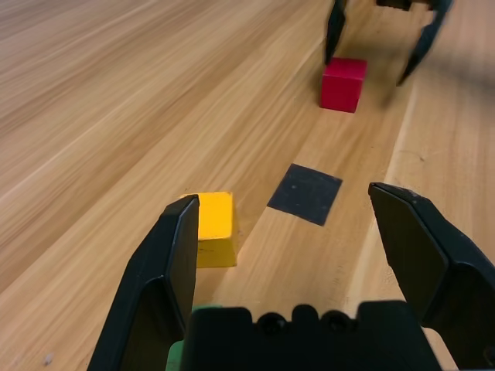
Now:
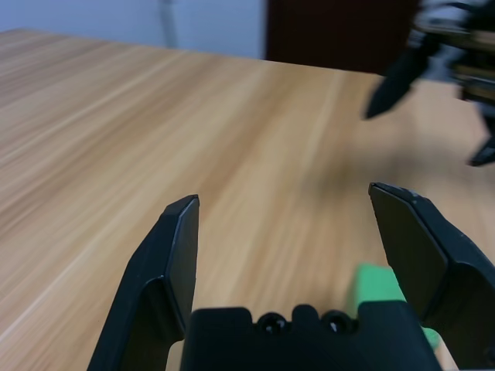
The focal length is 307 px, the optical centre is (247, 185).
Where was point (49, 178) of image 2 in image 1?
[85, 71]
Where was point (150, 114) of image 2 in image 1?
[171, 23]
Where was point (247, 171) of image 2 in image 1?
[248, 66]
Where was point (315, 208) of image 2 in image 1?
[302, 93]
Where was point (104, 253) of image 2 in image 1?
[122, 119]
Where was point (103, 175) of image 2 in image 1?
[127, 69]
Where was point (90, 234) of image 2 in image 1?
[113, 108]
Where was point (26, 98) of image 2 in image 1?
[69, 13]
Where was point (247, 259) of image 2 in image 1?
[233, 126]
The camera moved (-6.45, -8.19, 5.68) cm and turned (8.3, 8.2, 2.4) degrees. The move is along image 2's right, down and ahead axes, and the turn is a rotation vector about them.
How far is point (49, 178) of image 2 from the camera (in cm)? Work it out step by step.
Same point in image 1: (85, 71)
Lens distortion: small
Corrected for the turn = (85, 71) rotated by (-8.3, -8.2, -2.4) degrees = (28, 119)
Disparity in y = 119 − 178 = -59 px
Pixels from centre = 119 − 185 = -66 px
Depth = (focal length × move down − pixels from centre × move ahead) ÷ disparity = (307 × (-8.19) − (-66) × 5.68) ÷ (-59) = (-2514.33 − (-374.88)) ÷ (-59) = -2139.45 ÷ (-59) = 36.3 cm
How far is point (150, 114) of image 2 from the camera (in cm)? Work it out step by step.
Same point in image 1: (171, 23)
Lens distortion: small
Corrected for the turn = (171, 23) rotated by (-8.3, -8.2, -2.4) degrees = (123, 74)
Disparity in y = 74 − 114 = -40 px
Pixels from centre = 74 − 185 = -111 px
Depth = (focal length × move down − pixels from centre × move ahead) ÷ disparity = (307 × (-8.19) − (-111) × 5.68) ÷ (-40) = (-2514.33 − (-630.48)) ÷ (-40) = -1883.85 ÷ (-40) = 47.1 cm
